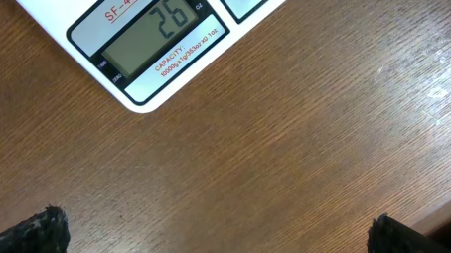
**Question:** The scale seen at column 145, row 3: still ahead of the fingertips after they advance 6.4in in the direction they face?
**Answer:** no

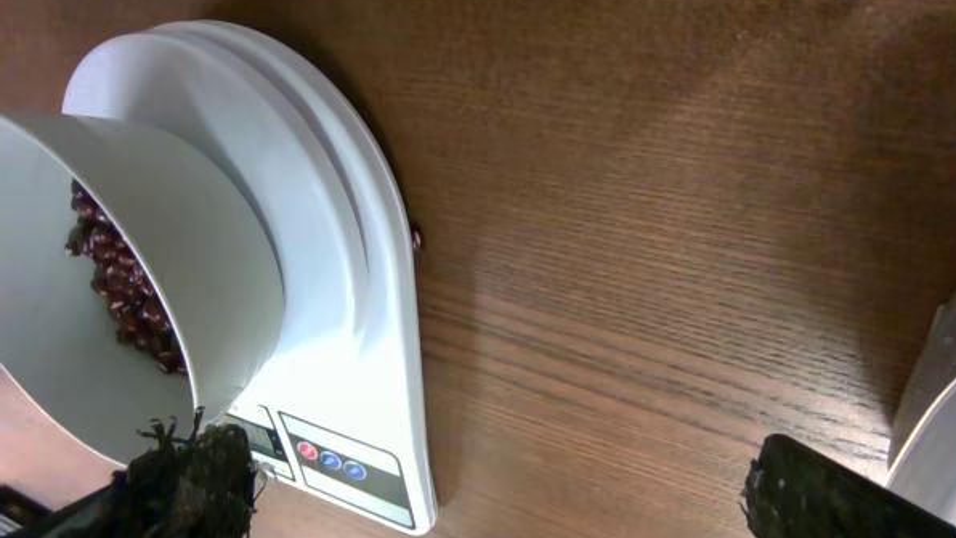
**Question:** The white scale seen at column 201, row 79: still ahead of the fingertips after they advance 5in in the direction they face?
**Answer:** no

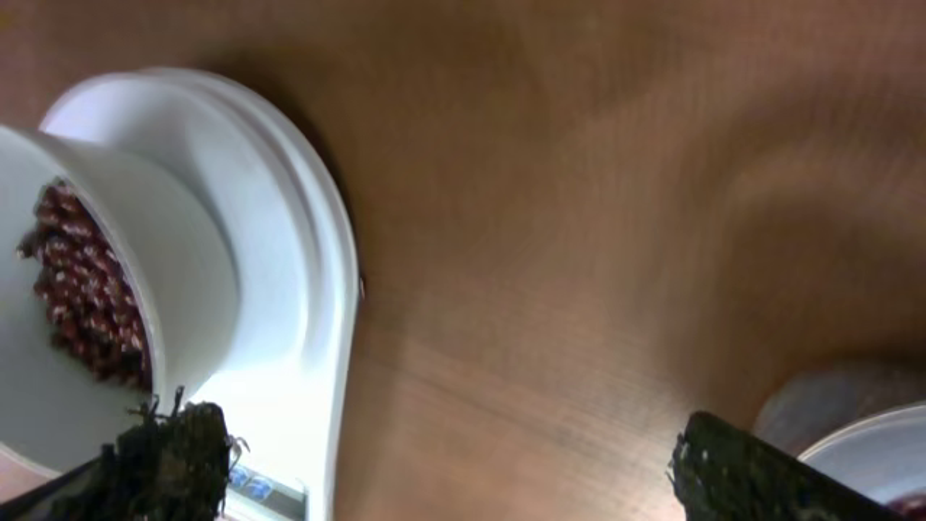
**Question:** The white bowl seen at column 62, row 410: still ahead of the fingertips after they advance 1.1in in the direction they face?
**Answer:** yes

